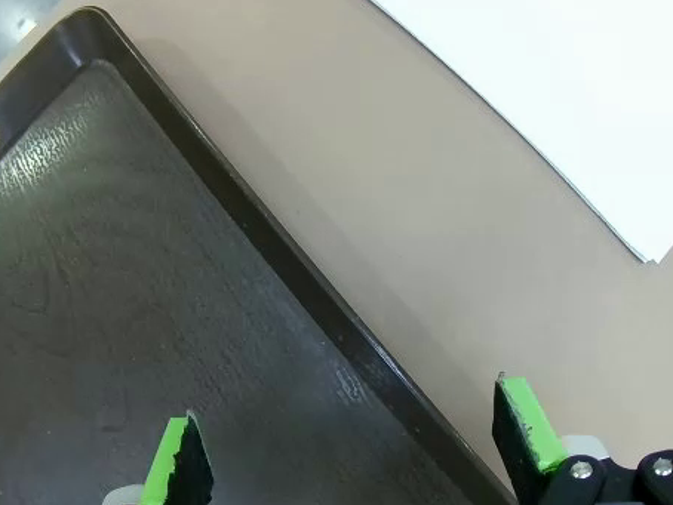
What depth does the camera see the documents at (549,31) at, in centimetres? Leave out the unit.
24.6
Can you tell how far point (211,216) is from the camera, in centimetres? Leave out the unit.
25.2
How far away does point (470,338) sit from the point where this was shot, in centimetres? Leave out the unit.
23.6
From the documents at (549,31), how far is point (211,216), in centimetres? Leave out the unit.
19.6
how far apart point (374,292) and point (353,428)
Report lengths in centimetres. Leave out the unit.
6.3
